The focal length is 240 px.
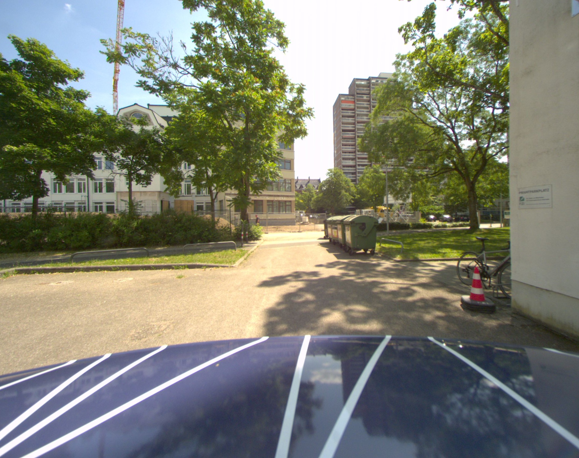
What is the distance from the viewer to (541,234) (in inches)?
107

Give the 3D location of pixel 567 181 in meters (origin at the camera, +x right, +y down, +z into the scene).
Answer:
(3.11, -0.53, 2.40)

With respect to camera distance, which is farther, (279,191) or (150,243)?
(279,191)

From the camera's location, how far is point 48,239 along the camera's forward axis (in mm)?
11175

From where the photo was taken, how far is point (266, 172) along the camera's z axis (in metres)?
12.0

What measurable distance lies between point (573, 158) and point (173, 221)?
1460cm

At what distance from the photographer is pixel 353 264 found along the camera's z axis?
775cm

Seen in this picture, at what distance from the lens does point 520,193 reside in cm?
297

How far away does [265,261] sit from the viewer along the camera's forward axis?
337 inches

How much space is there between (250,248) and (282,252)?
2.18 metres

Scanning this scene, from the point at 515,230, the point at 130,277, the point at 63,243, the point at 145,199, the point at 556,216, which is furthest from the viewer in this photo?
the point at 145,199

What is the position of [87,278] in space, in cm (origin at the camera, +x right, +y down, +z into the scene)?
(-533, 128, 693)

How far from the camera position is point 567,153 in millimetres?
2375

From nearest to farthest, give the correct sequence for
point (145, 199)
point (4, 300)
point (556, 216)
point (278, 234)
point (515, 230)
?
point (556, 216)
point (515, 230)
point (4, 300)
point (278, 234)
point (145, 199)

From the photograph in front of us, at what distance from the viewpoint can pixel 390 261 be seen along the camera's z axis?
7.70m

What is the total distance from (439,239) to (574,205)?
11754mm

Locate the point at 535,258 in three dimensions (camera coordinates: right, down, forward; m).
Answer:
(3.14, 0.38, 2.82)

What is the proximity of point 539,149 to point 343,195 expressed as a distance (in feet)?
167

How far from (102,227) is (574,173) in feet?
49.0

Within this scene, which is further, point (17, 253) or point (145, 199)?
point (145, 199)

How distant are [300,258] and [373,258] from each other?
2.69 m

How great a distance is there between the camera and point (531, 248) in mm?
2863

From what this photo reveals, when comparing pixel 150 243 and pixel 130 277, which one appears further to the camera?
pixel 150 243
